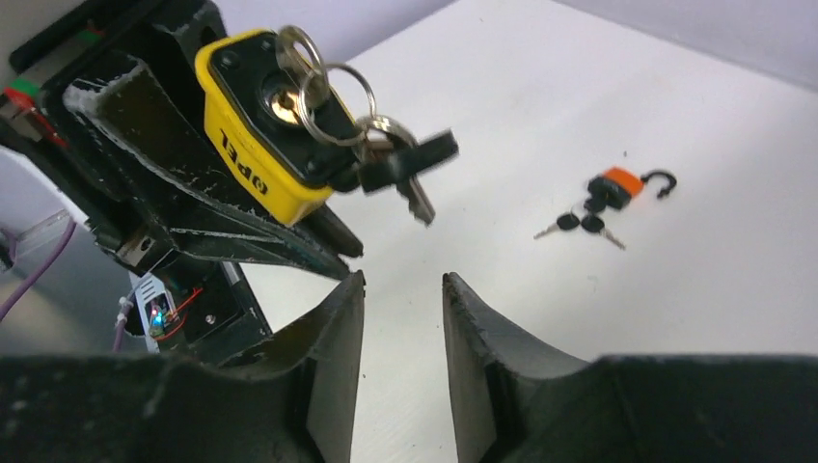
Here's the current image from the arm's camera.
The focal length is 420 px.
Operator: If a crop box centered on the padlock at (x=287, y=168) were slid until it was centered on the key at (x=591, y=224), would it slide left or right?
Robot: right
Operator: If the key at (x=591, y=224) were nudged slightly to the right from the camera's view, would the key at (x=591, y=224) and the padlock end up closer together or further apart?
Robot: further apart
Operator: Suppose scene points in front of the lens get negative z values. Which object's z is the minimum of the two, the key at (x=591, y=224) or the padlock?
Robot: the key
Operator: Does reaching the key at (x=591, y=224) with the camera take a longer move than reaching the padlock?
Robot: yes
